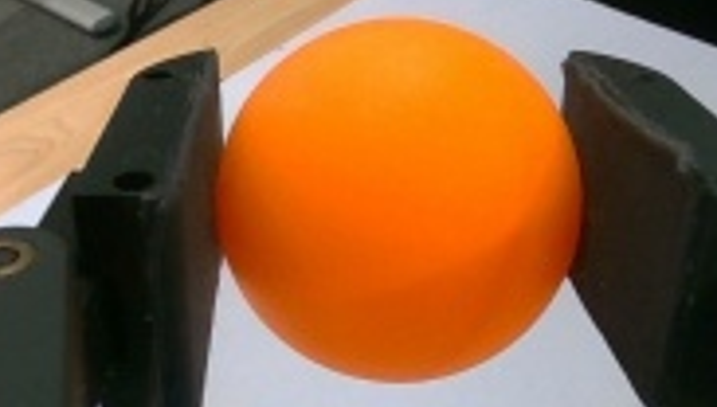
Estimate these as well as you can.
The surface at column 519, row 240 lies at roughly 4 in from the camera.
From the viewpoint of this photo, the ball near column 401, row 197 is 4 in away.
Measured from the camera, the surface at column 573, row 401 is 14 in away.
